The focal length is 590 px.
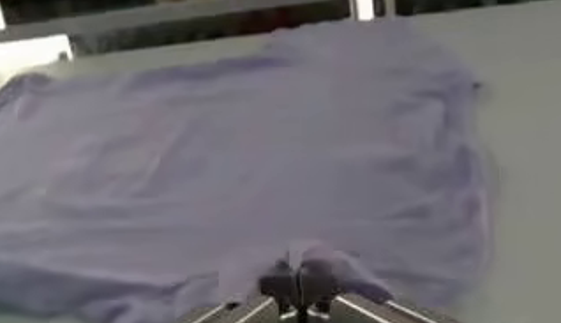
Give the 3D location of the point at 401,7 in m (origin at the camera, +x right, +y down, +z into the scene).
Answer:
(0.283, -0.359, 1.367)

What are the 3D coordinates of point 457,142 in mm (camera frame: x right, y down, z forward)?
(131, -14, 432)

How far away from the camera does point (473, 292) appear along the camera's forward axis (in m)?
0.32

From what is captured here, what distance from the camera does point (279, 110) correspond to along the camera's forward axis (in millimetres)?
545

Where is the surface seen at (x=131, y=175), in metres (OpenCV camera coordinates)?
(-0.125, 0.012, 0.493)

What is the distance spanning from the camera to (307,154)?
46.7 cm

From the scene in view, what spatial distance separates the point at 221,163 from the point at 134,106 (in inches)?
7.29

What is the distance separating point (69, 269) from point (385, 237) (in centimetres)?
20.3

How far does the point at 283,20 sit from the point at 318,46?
809 millimetres

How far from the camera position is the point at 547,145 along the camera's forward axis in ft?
1.37

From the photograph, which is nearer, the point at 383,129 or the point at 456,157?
the point at 456,157

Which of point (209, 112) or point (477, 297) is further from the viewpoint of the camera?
point (209, 112)

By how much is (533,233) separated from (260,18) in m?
1.18

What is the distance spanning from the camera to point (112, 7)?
1360 mm

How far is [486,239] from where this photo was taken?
34.1cm

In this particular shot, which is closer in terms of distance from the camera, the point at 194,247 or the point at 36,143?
the point at 194,247

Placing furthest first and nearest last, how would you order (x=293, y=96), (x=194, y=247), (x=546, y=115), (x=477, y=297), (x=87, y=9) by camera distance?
1. (x=87, y=9)
2. (x=293, y=96)
3. (x=546, y=115)
4. (x=194, y=247)
5. (x=477, y=297)

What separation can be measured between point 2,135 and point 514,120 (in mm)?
516

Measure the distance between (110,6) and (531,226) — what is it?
1.22 meters

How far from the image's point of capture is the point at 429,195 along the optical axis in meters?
0.39

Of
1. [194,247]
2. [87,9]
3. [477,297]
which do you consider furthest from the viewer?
[87,9]

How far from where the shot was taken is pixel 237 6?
49.90 inches

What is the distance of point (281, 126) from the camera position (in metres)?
0.52
